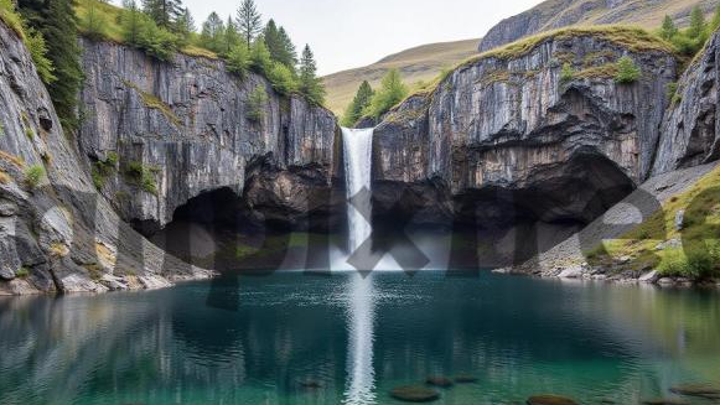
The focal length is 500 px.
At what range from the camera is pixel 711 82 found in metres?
60.7

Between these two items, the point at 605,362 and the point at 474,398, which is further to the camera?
the point at 605,362

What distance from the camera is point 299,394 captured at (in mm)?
13723

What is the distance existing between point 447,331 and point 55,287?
28554mm

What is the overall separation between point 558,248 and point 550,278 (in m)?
11.6

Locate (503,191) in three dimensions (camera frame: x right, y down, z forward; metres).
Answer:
(20.52, -1.57, 74.23)

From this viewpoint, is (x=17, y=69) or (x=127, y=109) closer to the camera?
(x=17, y=69)

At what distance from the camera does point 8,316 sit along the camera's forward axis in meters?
24.3

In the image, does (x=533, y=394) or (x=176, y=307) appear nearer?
(x=533, y=394)

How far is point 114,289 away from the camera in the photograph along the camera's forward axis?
130 feet

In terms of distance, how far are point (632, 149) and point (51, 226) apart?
66.4 meters

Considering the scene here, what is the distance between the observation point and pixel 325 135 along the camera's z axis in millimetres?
77452

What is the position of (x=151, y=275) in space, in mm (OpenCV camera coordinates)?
(-20384, 7140, 47522)

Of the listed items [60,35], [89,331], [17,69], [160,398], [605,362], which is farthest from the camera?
[60,35]

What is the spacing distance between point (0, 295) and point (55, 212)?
333 inches

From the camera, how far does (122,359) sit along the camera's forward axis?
56.0 feet

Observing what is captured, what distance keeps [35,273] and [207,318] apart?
16.5m

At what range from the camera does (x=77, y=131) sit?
5278 centimetres

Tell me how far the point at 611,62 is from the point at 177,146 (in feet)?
188

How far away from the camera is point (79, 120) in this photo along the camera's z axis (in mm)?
52880

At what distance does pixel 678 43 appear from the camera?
73.2 meters

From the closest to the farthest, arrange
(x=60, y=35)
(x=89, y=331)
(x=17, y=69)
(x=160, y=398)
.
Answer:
(x=160, y=398) < (x=89, y=331) < (x=17, y=69) < (x=60, y=35)

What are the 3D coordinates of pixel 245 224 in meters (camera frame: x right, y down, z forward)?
(-17.92, 3.50, 77.01)
